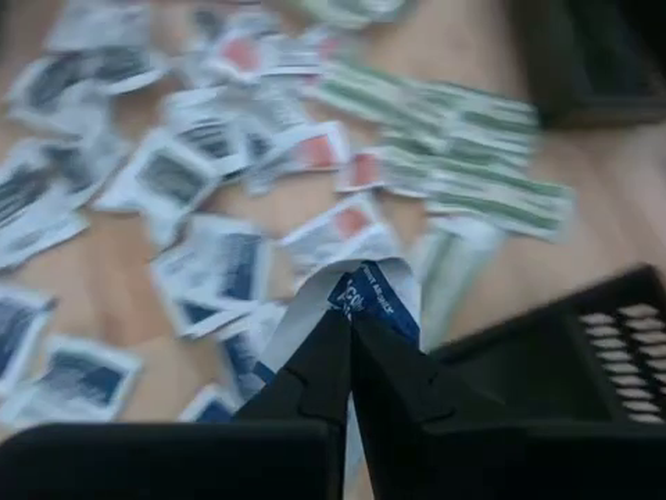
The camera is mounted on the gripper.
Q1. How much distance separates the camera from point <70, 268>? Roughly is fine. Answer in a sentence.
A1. From the viewpoint of this photo, point <70, 268> is 225 millimeters away.

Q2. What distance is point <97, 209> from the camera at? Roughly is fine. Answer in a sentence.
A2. The distance from the camera to point <97, 209> is 234 millimeters.

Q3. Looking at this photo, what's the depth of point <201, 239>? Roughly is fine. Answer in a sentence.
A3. Point <201, 239> is at a depth of 236 millimeters.

